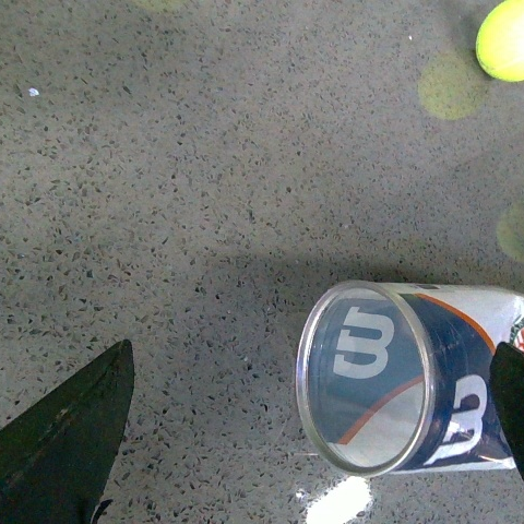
TCP aim correction toward the ball near <522, 35>: 200 mm to the right / 58 mm up
the ball near <522, 35> offset from fingertips along pointing direction: 325 mm
